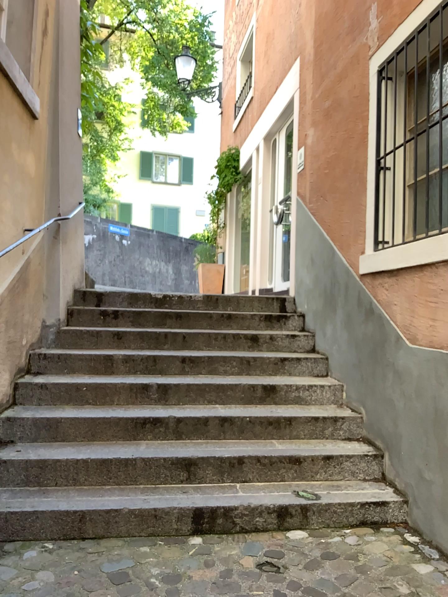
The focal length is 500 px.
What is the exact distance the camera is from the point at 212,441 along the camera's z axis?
123 inches

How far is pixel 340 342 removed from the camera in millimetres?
3748

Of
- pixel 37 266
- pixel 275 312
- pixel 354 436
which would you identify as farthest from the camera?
pixel 275 312

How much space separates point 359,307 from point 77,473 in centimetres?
207

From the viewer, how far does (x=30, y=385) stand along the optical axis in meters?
3.40

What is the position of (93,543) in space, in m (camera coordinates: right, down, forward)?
(-0.63, 1.19, 2.41)

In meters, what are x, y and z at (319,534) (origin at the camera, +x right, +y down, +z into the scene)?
(0.48, 1.21, 2.55)

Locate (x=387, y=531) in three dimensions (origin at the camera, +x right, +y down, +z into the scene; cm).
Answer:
(83, 121, 258)

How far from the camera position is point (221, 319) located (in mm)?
4512

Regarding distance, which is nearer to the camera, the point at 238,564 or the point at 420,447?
the point at 238,564

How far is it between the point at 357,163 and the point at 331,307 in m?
1.11

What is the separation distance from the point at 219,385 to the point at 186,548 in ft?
4.52

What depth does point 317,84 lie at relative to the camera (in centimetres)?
453

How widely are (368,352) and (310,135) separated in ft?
7.74

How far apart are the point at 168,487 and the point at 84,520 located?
0.47m

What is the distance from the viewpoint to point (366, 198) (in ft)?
11.2

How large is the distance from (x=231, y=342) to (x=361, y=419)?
127 centimetres

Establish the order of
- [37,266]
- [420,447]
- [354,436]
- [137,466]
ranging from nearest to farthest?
[420,447]
[137,466]
[354,436]
[37,266]

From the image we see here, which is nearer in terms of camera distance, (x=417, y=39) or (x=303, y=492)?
(x=303, y=492)

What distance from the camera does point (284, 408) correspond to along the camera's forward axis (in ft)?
11.2

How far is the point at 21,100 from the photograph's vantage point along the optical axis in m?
3.22

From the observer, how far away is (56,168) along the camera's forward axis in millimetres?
3938

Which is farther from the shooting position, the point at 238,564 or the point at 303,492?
the point at 303,492
